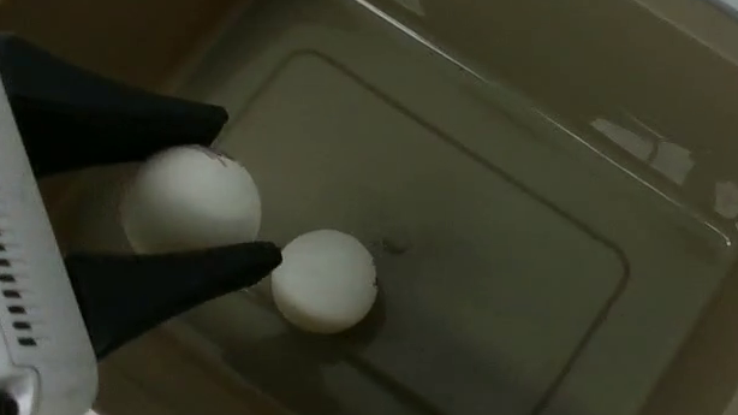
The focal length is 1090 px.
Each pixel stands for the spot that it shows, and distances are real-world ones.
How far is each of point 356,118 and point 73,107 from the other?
19.2cm

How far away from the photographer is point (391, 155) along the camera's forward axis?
0.47 meters

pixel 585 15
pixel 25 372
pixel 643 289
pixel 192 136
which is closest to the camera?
pixel 25 372

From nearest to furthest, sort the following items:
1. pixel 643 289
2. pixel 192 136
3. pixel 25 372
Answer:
1. pixel 25 372
2. pixel 192 136
3. pixel 643 289

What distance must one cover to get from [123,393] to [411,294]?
13.9cm

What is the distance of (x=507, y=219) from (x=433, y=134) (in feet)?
0.17

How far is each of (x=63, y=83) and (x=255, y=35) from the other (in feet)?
0.67

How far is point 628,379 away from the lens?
43.0cm

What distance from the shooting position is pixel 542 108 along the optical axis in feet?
1.56

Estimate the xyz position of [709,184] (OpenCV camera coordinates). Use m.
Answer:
(0.141, -0.010, 0.439)

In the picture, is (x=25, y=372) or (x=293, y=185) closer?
(x=25, y=372)

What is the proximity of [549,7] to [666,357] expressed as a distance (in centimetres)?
14.8

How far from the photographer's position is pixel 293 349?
447mm

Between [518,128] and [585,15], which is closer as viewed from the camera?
[585,15]

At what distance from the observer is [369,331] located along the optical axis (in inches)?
17.59

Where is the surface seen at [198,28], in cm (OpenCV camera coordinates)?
(-7.2, -7.7, 49.2)

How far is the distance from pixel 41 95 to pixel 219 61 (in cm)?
20.5

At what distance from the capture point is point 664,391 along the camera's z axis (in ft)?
1.37

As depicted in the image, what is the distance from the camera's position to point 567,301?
0.44 metres

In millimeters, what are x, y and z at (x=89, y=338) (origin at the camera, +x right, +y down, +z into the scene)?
(-61, 29, 252)

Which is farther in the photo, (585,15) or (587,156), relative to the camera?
(587,156)

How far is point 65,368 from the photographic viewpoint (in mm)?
240

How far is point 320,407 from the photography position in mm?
438
